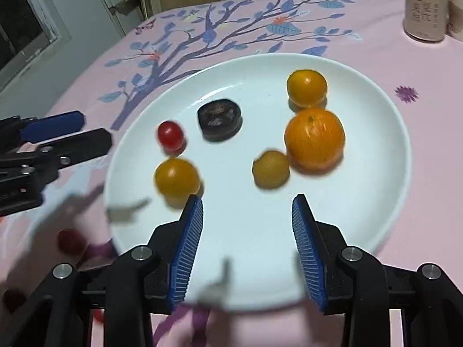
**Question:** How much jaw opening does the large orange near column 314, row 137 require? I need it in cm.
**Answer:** 4.6 cm

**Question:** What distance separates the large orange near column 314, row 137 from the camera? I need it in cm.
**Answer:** 19.2 cm

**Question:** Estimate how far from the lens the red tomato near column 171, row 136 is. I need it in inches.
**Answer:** 9.7 in

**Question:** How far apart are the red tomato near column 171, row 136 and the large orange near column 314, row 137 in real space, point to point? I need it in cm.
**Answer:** 13.0 cm

